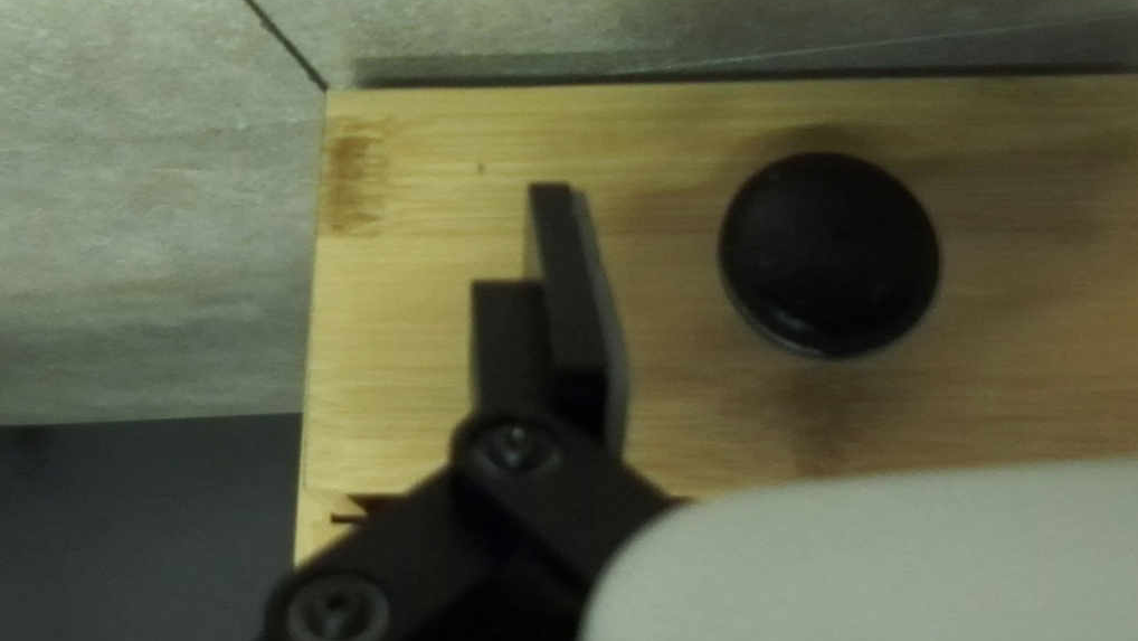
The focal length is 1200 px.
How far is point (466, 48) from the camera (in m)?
0.216
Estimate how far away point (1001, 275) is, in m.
0.199
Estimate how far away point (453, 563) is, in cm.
10.1
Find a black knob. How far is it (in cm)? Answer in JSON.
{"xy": [830, 253], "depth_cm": 19.0}
